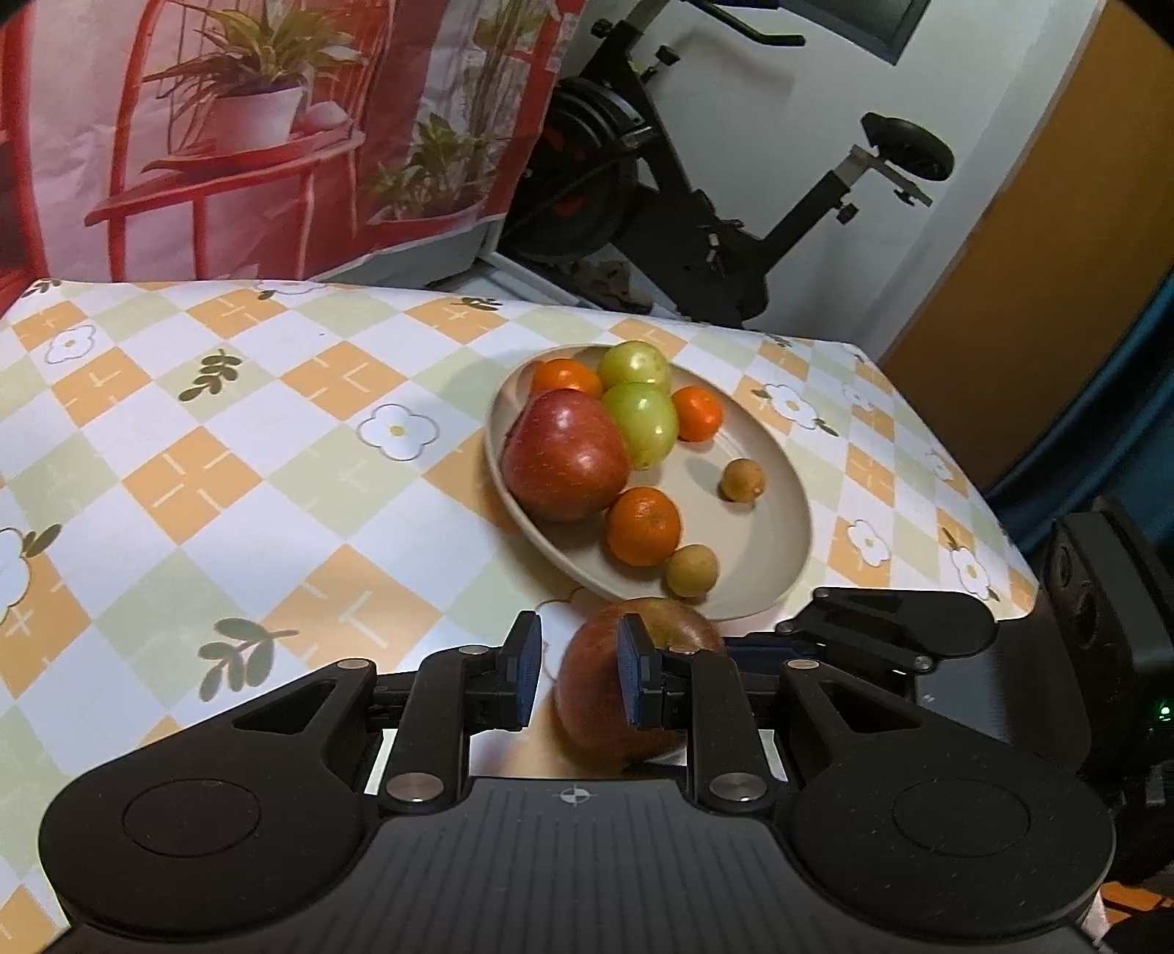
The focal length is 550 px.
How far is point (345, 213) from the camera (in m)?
0.767
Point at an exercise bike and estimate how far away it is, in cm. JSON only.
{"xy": [580, 197], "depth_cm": 117.8}
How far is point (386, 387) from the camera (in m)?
0.300
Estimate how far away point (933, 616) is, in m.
0.190
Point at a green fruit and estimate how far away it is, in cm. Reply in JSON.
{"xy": [642, 412], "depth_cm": 28.6}
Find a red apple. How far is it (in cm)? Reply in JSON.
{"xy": [564, 459], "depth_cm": 23.2}
